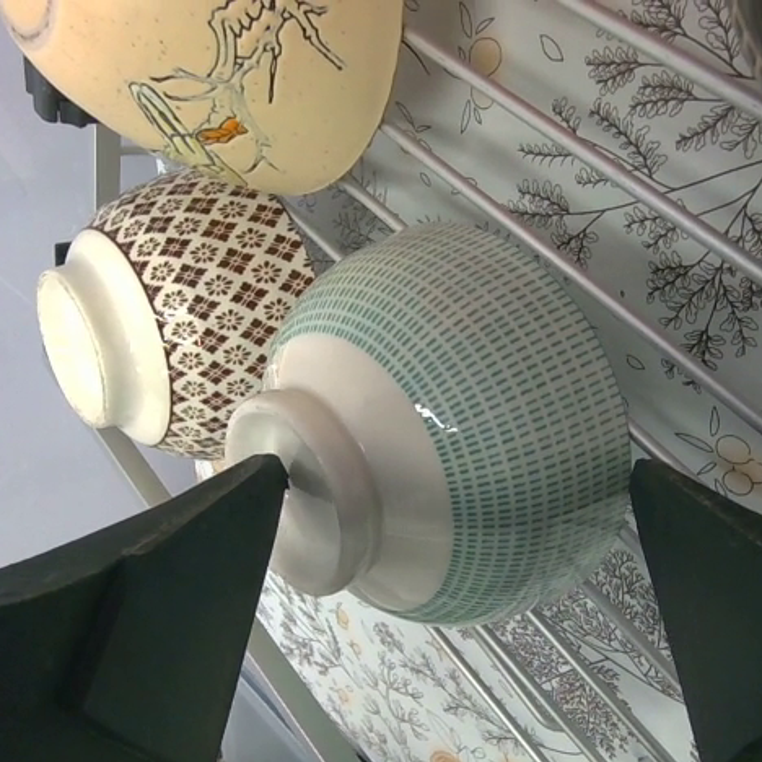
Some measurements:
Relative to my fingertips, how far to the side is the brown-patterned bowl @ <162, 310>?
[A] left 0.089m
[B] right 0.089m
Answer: A
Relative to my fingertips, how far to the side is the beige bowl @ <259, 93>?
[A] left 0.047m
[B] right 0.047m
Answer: A
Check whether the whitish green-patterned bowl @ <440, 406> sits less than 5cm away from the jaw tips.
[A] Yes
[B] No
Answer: A
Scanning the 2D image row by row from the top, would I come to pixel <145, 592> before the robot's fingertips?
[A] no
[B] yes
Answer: A
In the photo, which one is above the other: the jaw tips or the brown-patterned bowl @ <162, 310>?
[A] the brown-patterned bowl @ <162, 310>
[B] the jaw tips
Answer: A
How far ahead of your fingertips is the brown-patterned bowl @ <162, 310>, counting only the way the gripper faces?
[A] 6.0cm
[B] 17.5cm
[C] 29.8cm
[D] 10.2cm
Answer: A
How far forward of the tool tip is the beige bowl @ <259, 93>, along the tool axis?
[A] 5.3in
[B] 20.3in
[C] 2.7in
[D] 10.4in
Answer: C
